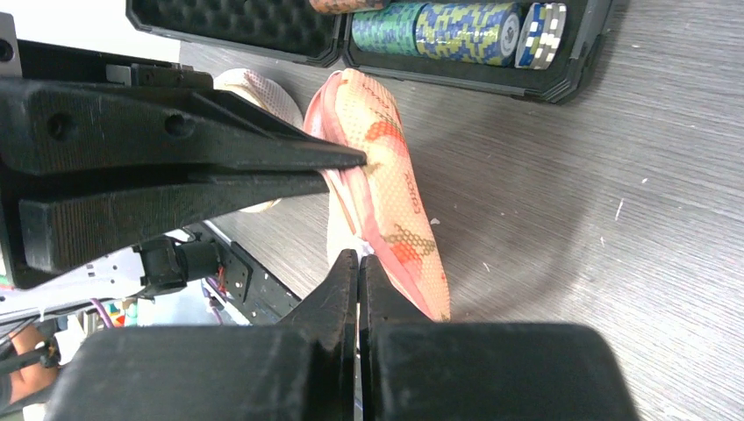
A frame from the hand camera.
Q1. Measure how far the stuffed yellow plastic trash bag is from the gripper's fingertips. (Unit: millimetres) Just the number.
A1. Not in the image.

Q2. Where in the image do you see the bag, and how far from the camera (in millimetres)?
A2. <386, 167>, 173mm

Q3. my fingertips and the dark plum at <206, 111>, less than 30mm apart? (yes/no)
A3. Not in this picture.

